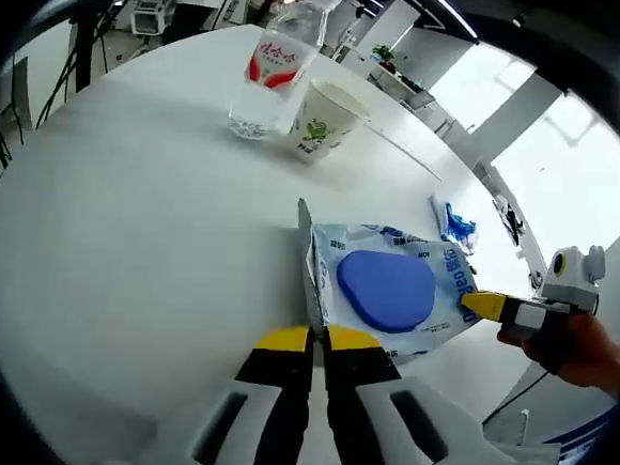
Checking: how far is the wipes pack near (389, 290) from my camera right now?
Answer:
~17.4cm
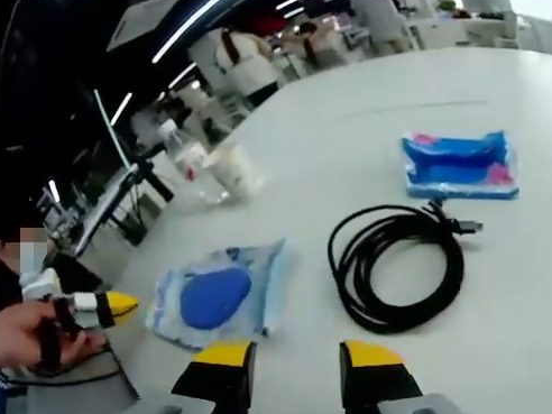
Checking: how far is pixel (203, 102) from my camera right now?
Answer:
~380.2cm
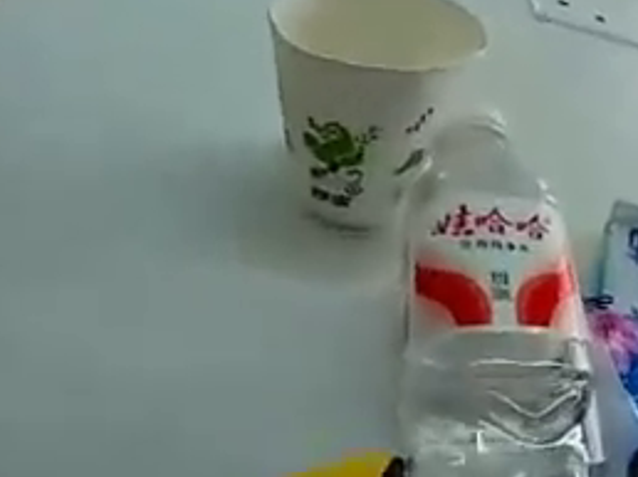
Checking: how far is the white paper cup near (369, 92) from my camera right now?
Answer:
~15.2cm
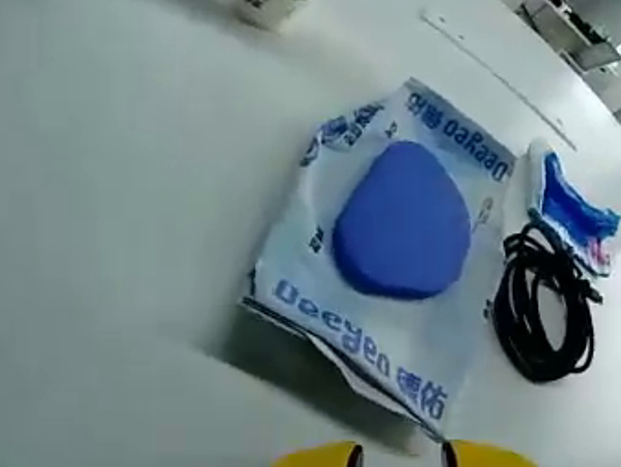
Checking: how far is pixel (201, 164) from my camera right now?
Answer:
~17.5cm
